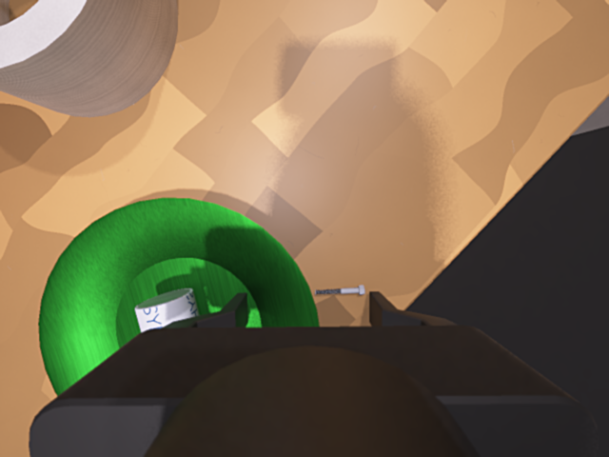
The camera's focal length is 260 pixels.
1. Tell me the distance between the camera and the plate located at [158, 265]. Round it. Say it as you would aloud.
fourteen centimetres
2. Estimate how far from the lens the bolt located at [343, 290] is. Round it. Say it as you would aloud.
fourteen centimetres
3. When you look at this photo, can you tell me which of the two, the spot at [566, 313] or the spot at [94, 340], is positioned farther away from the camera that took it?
the spot at [566, 313]
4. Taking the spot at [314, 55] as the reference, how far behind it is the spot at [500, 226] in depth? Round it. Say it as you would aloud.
forty-six centimetres
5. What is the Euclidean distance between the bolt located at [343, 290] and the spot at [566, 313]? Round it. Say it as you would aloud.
forty centimetres
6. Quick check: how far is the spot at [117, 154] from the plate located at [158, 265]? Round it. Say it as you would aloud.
six centimetres
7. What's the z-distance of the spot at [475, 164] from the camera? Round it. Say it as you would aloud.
fourteen centimetres
